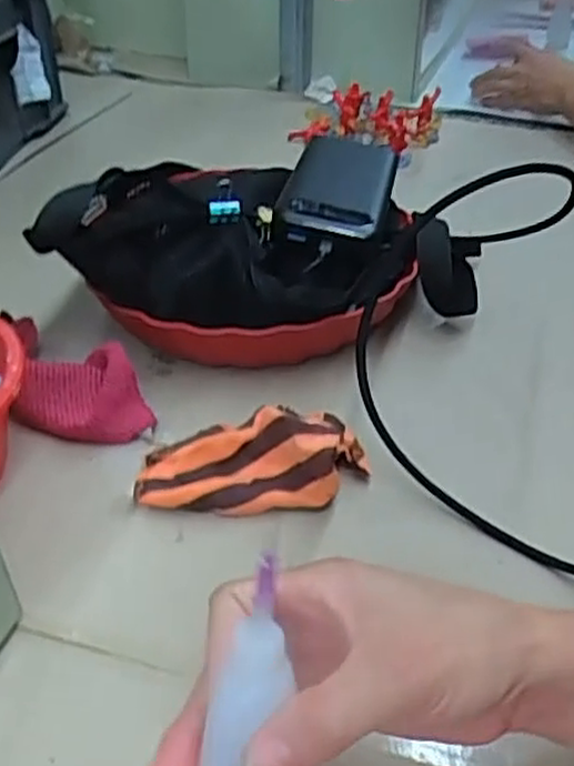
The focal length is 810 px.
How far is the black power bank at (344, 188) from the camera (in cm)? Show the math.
Edge pixels: (286, 182), (391, 201)
Physical size ≈ 7.7 cm
Apparent size = sqrt((391 - 286)^2 + (201 - 182)^2) = 107 px
Depth = focal length * physical size / apparent size = 810 * 7.7 / 107 = 58.3 cm
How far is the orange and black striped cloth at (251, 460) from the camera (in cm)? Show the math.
Edge pixels: (135, 480), (369, 463)
Physical size ≈ 13.0 cm
Apparent size = sqrt((369 - 135)^2 + (480 - 463)^2) = 235 px
Depth = focal length * physical size / apparent size = 810 * 13.0 / 235 = 44.8 cm
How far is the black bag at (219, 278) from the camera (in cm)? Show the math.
Edge pixels: (23, 234), (375, 252)
Physical size ≈ 23.7 cm
Apparent size = sqrt((375 - 23)^2 + (252 - 234)^2) = 352 px
Depth = focal length * physical size / apparent size = 810 * 23.7 / 352 = 54.5 cm
